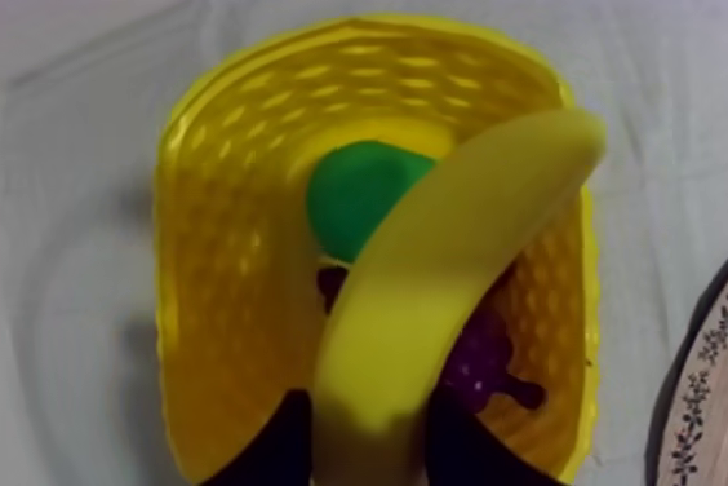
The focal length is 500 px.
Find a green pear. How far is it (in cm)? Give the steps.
Position in the image: (356, 194)
Endpoints: (314, 236), (391, 145)
Span in pixels = √((391 - 314)² + (236 - 145)²) = 119 px
Actual span ≈ 6.4 cm
Depth = focal length × actual span / span in pixels = 500 × 6.4 / 119 = 26.9 cm
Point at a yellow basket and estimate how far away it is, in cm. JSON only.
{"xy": [214, 259], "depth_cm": 25.1}
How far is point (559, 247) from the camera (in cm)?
21.5
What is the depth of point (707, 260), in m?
0.272
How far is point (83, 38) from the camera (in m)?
0.338
